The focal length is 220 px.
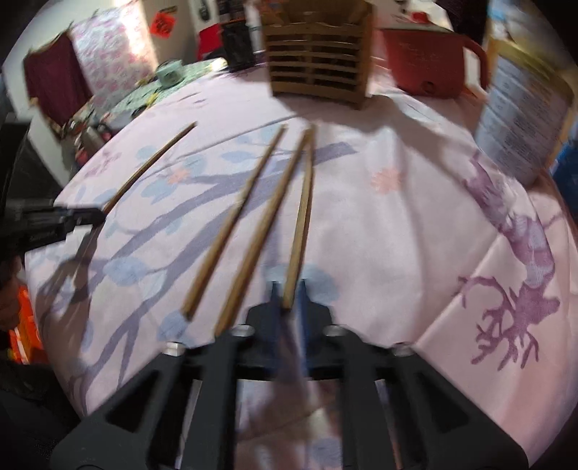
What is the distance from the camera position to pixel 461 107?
0.254 metres

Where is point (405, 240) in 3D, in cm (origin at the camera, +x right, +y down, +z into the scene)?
(8.2, 0.6, 14.2)

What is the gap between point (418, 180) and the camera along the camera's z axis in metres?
0.173

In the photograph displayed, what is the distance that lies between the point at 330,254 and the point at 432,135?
216mm

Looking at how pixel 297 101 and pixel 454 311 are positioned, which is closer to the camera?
pixel 454 311

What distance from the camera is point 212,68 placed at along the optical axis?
56.28 inches

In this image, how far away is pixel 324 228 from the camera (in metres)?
0.154

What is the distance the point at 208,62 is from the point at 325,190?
205.6 centimetres

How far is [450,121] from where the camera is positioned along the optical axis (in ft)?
0.781

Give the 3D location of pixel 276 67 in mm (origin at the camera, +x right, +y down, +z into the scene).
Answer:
(-18, -236, 257)

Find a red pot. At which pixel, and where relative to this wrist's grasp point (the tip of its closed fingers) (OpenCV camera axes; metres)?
(426, 68), offset (0.217, -0.295, 0.102)

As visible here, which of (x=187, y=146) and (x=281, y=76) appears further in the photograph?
(x=281, y=76)

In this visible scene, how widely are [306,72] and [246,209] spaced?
221 mm

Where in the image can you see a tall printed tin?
(523,108)

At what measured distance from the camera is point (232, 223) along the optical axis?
0.163m

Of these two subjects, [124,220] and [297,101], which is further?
[297,101]

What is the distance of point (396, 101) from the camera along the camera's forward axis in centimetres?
27.0

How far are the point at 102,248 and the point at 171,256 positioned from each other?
95 mm

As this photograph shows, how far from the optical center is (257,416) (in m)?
0.088
